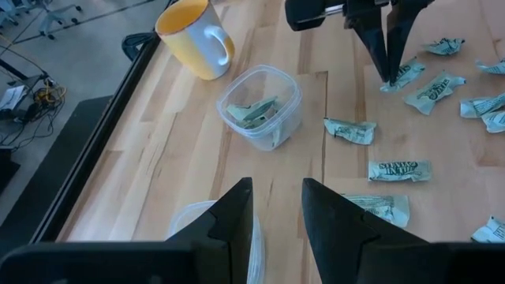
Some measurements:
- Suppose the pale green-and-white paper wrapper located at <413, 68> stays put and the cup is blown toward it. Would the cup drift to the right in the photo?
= yes
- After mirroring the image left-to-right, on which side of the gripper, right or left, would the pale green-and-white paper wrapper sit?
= left
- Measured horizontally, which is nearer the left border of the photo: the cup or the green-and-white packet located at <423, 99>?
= the cup
